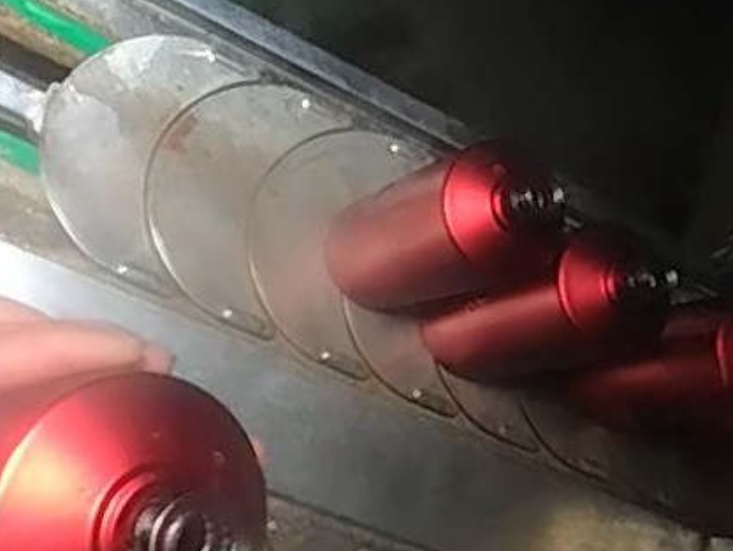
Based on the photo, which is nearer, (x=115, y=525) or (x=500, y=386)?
(x=115, y=525)

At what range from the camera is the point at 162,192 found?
2.193 ft

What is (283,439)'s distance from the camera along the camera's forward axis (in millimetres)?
656

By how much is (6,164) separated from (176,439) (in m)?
0.416

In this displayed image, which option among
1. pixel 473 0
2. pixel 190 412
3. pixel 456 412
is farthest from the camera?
pixel 473 0

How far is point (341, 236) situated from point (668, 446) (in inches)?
13.65

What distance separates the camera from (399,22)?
156.3 cm

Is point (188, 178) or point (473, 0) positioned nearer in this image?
point (188, 178)

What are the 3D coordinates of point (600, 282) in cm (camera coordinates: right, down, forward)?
(13.9, 0.4, 59.2)

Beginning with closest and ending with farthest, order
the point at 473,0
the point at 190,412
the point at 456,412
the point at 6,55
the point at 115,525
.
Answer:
the point at 115,525 < the point at 190,412 < the point at 6,55 < the point at 456,412 < the point at 473,0

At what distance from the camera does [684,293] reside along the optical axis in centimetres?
91.1

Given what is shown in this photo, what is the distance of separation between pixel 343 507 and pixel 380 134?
10.76 inches

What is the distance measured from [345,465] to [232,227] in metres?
0.181

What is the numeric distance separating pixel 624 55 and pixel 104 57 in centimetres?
111.2

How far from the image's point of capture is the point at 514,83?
162.5cm

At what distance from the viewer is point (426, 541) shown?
707mm

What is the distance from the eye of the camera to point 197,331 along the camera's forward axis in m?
0.657

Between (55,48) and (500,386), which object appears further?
(500,386)

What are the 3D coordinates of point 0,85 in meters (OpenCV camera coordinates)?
(-0.243, -0.126, 0.646)

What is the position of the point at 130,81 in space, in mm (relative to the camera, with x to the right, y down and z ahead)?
(-161, -132, 667)

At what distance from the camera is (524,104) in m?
1.639

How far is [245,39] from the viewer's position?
27.60 inches

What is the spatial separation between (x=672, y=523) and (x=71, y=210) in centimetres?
50.9
